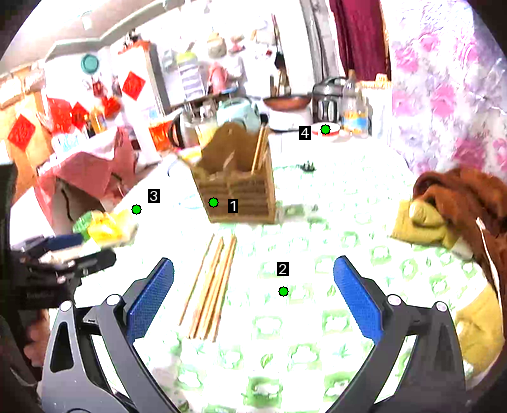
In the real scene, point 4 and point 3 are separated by 28.7 inches, point to point.
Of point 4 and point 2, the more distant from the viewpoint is point 4.
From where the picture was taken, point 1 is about 15.1 inches away.
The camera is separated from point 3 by 21.1 inches.
